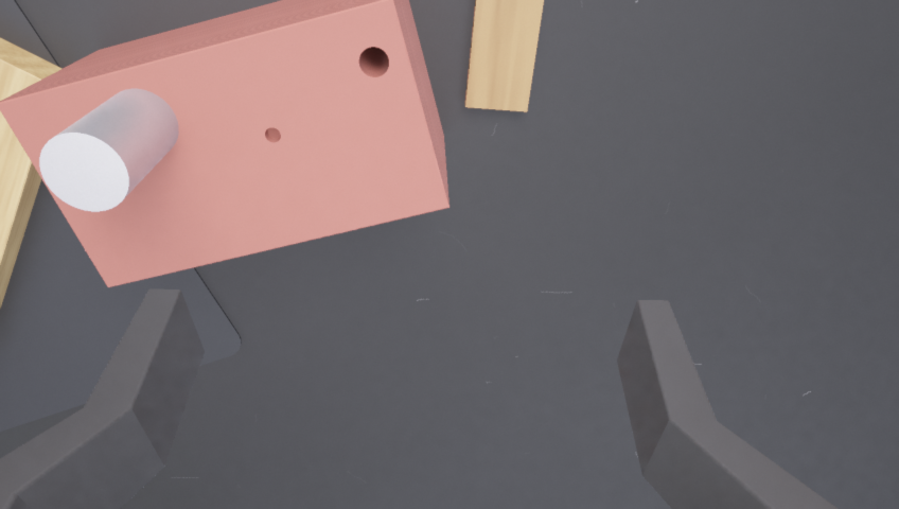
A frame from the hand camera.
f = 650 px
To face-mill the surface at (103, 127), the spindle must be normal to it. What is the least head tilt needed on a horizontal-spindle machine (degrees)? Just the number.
0

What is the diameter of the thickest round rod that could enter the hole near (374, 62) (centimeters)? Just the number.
1

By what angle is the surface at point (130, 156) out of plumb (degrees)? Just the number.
0

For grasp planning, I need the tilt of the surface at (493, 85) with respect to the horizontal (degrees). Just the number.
0

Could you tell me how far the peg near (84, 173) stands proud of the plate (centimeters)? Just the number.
4

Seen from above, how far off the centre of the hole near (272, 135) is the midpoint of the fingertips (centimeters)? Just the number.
5

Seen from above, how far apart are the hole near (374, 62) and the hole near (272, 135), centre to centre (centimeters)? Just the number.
4

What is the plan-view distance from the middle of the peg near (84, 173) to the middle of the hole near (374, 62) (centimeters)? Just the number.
8

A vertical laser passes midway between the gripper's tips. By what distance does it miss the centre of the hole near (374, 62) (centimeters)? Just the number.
4

